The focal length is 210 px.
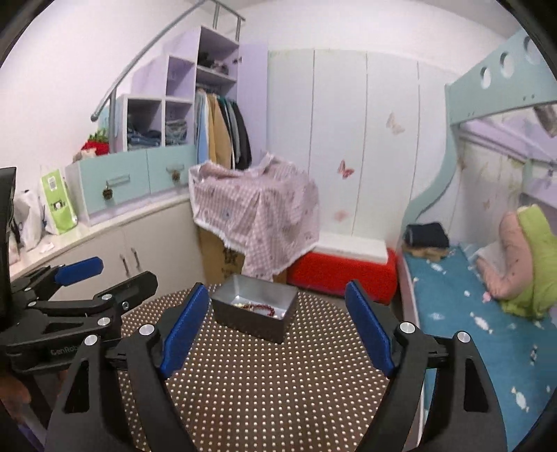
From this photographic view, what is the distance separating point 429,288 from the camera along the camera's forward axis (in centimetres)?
89.2

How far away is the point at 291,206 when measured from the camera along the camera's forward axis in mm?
1278

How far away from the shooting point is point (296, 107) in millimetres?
1460

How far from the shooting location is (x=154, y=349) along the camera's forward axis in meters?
0.07

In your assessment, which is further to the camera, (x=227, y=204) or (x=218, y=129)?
(x=218, y=129)

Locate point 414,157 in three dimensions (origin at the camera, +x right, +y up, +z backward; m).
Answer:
(1.008, 0.536, -1.244)

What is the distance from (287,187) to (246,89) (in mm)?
976

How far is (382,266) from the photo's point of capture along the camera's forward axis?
1.28 m

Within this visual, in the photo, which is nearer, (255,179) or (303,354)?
(303,354)

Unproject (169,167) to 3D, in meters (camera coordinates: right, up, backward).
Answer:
(-0.590, 0.368, -1.079)

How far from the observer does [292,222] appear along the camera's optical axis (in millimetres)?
1252

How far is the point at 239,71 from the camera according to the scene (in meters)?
1.40

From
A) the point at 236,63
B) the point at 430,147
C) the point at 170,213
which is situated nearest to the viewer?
the point at 170,213

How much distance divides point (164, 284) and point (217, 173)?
71.4 centimetres

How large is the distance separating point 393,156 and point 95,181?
178.7 cm

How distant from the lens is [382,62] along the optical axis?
106.3 centimetres

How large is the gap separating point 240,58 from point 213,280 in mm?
1767

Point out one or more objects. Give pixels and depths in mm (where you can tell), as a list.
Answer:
- brown dotted cloth (265, 389): 266 mm
- red bead bracelet (260, 306)
- grey metal box (252, 325): 360 mm
